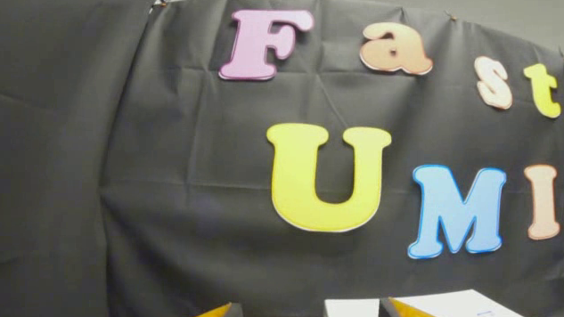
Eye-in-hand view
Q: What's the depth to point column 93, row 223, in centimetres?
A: 71.2
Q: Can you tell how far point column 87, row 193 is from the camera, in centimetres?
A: 70.6
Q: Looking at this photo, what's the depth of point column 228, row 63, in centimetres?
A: 89.3
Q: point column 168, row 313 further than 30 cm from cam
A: Yes.
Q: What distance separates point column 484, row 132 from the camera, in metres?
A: 0.786
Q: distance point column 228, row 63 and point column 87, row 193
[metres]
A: 0.645
